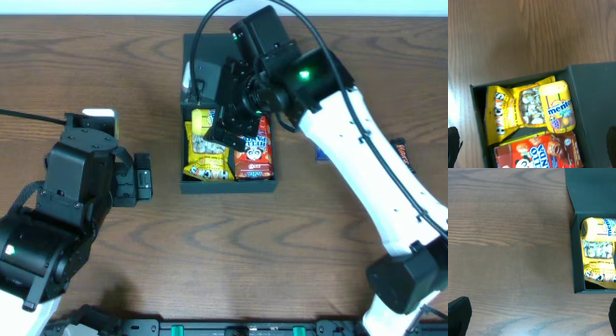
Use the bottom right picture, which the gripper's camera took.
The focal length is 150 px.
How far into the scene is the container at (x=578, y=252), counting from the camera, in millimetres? About 341 mm.
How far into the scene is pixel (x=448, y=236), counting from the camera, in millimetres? About 444 mm.
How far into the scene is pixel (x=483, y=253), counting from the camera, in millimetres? About 420 mm.
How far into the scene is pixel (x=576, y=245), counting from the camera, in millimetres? About 361 mm.
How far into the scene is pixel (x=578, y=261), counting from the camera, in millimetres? About 336 mm.
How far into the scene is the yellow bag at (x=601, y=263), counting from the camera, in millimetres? About 348 mm.
